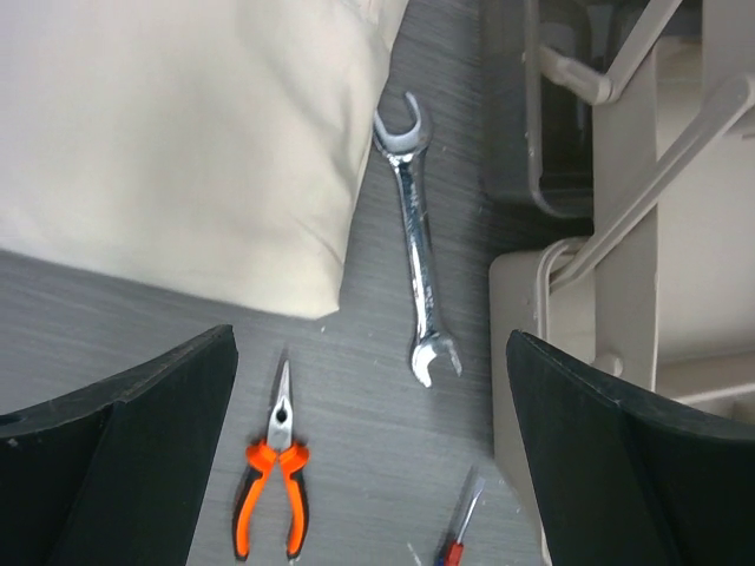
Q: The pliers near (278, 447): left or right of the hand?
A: Left
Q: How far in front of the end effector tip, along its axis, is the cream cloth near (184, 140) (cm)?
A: 16.3 centimetres
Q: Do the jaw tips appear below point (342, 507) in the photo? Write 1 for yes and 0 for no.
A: 0
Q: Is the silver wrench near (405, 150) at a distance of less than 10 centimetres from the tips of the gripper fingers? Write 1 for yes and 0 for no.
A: 0
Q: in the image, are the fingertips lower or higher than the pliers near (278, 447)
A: Higher
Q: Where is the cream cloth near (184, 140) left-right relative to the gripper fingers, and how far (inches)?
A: Left: 4.6 inches
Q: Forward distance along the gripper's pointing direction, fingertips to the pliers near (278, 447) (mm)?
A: 42 millimetres
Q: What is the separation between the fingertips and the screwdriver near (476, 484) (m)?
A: 0.303 metres
